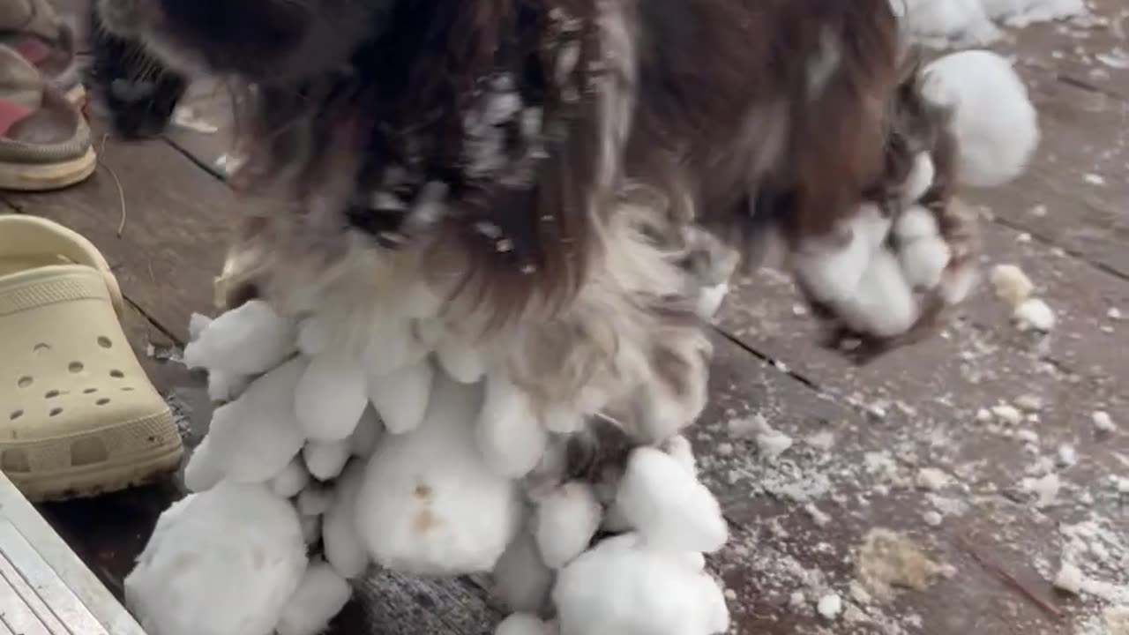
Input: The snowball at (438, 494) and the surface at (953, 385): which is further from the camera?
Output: The surface at (953, 385)
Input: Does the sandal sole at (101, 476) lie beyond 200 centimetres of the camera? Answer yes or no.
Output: No
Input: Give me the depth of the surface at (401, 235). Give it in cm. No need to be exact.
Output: 102 centimetres
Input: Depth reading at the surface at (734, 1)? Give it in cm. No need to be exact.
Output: 108 centimetres
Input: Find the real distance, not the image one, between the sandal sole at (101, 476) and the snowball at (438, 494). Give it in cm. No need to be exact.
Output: 28 centimetres
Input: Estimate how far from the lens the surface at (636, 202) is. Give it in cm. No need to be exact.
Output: 114 centimetres
